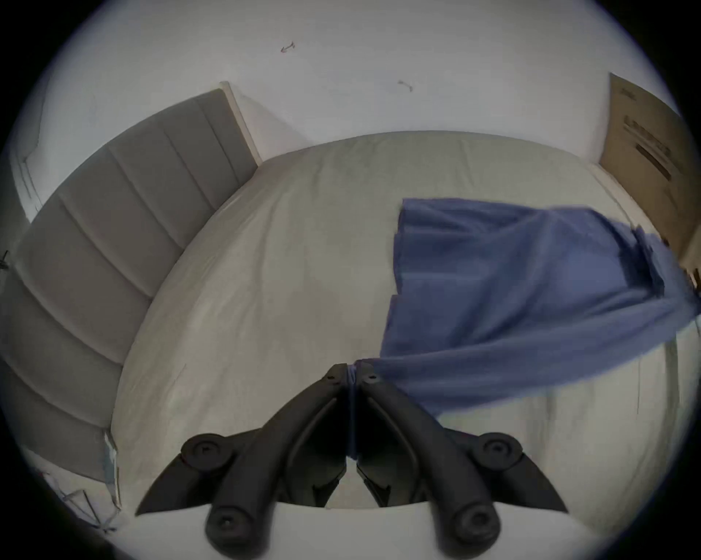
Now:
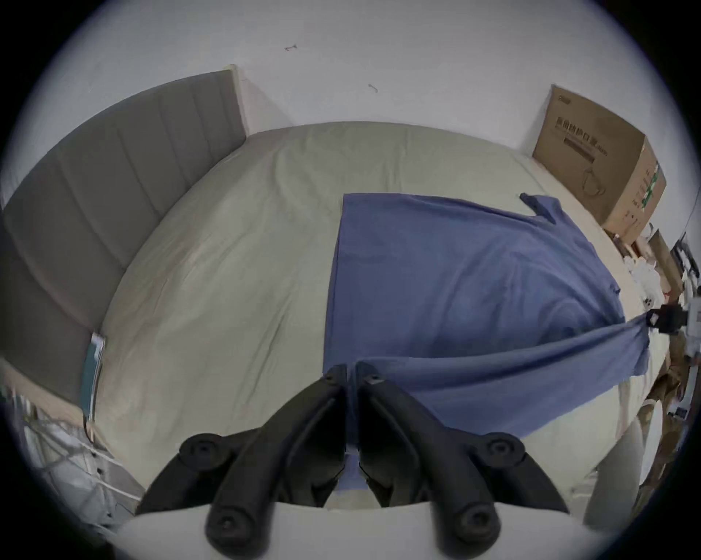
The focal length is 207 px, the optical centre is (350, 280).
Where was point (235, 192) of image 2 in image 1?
[216, 281]
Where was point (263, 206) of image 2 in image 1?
[241, 330]
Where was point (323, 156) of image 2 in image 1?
[342, 204]
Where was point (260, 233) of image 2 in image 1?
[234, 398]
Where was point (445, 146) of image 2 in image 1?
[518, 166]
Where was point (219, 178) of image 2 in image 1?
[209, 243]
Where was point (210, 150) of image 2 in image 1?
[205, 195]
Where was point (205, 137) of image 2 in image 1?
[195, 182]
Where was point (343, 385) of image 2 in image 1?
on the gripper
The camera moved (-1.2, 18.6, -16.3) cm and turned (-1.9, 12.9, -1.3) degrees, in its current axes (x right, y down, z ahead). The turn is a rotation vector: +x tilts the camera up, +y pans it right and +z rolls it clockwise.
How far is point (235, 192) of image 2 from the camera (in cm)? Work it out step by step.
In image 1: (216, 281)
Lens distortion: too large to triangulate
Depth by eye ≈ 39.2 cm
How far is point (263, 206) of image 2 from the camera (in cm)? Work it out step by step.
In image 1: (241, 330)
Lens distortion: too large to triangulate
Depth by eye ≈ 34.6 cm
